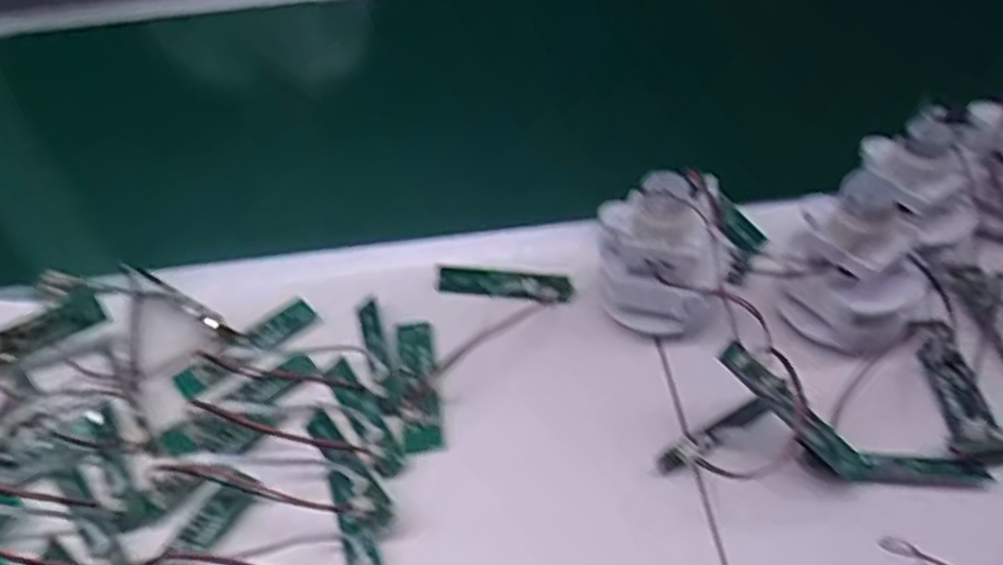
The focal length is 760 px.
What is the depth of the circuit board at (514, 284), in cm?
45.8
